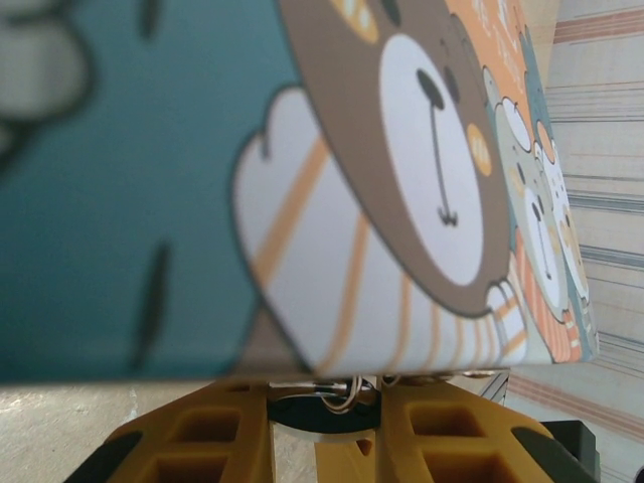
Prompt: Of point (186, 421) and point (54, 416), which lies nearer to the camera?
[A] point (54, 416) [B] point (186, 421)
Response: [B] point (186, 421)

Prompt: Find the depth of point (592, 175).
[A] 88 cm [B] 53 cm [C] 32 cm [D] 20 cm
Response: [B] 53 cm

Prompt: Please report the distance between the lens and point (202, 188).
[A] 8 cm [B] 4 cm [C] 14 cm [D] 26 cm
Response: [B] 4 cm

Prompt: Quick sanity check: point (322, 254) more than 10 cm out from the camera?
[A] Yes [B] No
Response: [B] No

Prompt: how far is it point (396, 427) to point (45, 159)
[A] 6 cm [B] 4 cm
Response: [A] 6 cm

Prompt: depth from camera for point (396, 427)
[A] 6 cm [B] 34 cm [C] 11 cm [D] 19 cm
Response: [A] 6 cm

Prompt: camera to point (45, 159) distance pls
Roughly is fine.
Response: 4 cm

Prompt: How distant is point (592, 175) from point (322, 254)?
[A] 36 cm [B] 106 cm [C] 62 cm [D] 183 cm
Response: [C] 62 cm

